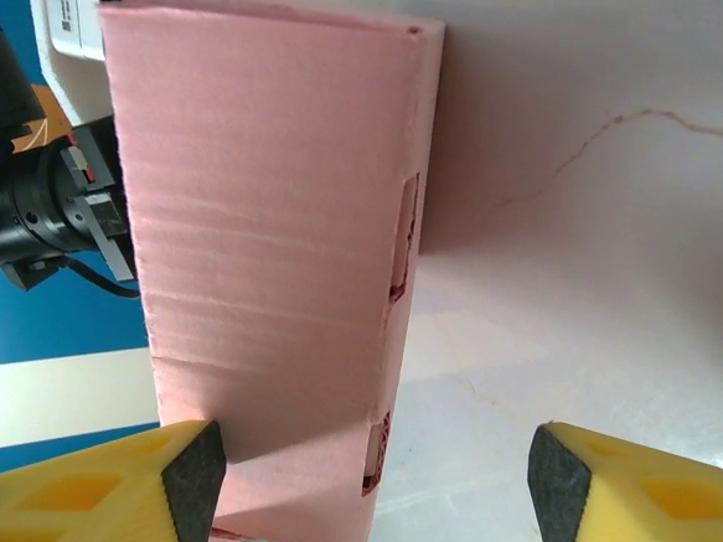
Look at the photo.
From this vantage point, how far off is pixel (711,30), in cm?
9.2 centimeters.
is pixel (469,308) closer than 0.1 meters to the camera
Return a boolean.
False
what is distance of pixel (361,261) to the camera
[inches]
3.1 inches.
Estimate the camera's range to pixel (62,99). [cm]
19.9 centimeters.
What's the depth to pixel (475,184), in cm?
17.5 centimeters.
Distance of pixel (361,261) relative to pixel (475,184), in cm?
10.9 centimeters.
